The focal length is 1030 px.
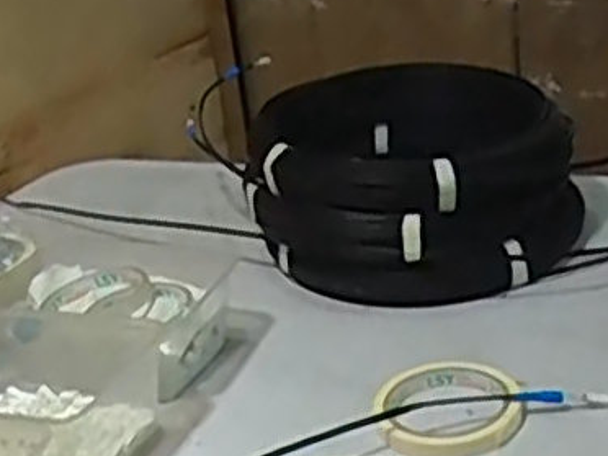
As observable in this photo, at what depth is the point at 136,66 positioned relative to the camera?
1607 millimetres

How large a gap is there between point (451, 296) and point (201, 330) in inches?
7.82

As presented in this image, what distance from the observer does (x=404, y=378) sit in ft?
2.313

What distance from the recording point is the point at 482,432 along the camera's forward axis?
638 mm

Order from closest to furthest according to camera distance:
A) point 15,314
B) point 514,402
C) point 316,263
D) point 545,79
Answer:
point 514,402
point 15,314
point 316,263
point 545,79

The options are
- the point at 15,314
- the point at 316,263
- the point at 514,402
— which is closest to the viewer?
the point at 514,402

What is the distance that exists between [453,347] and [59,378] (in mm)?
291

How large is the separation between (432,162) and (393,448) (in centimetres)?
24.0

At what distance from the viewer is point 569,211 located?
880 mm

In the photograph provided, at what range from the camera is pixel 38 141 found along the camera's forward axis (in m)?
1.377

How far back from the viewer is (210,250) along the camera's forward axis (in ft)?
3.102

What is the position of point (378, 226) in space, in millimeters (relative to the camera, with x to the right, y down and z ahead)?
(57, -1, 784)

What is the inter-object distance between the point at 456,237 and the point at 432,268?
0.102ft

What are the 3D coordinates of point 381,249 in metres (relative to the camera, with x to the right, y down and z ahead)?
(0.060, 0.016, 0.793)

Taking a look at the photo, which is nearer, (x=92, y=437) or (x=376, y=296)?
(x=92, y=437)

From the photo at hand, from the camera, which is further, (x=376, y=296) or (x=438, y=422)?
(x=376, y=296)

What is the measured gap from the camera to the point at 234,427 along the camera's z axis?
27.30 inches

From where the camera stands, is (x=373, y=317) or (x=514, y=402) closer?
(x=514, y=402)

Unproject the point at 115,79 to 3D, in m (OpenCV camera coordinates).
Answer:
(-0.282, -0.223, 1.550)

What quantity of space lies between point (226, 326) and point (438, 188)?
0.648ft

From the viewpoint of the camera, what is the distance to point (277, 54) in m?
1.731

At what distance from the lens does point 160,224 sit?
3.143ft

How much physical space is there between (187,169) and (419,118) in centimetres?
31.2
